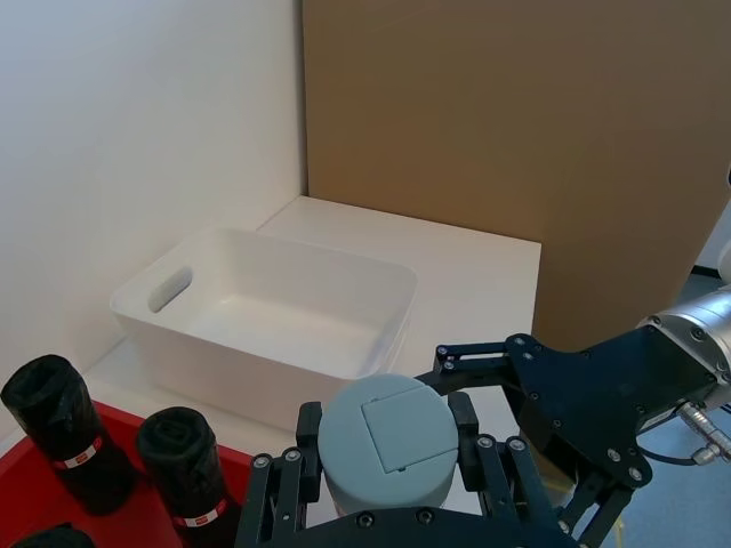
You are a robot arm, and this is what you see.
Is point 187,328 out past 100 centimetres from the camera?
no

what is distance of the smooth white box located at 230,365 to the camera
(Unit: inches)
17.0 inches

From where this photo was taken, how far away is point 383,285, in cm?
56.2 centimetres

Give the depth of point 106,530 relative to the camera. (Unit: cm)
38.4 centimetres

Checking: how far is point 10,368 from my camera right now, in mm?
445 millimetres

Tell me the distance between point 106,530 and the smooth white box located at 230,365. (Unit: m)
0.168 metres

